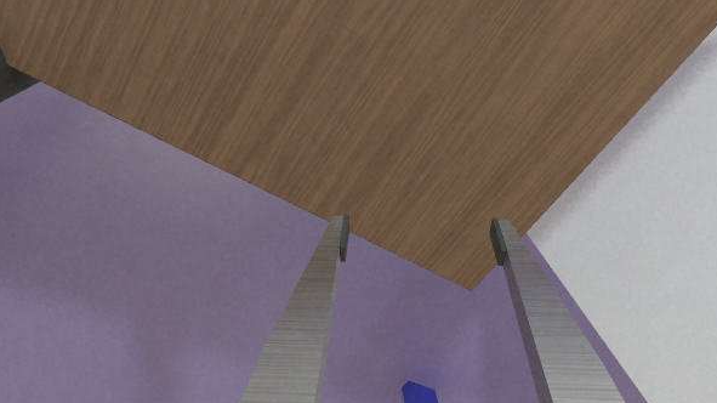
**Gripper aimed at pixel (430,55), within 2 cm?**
no

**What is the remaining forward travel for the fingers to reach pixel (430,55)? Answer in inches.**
Measured along the approach axis, the fingertips are short of pixel (430,55) by 10.6 in.

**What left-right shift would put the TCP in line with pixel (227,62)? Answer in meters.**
The left/right displacement of pixel (227,62) relative to the tool tip is 0.145 m to the left.

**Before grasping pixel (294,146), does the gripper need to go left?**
yes

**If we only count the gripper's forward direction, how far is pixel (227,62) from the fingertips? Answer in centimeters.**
The along-axis distance from the fingertips to pixel (227,62) works out to 24.3 cm.

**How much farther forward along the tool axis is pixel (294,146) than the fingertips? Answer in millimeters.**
Along the gripper's pointing direction, pixel (294,146) lies ahead of the fingertips by 243 mm.

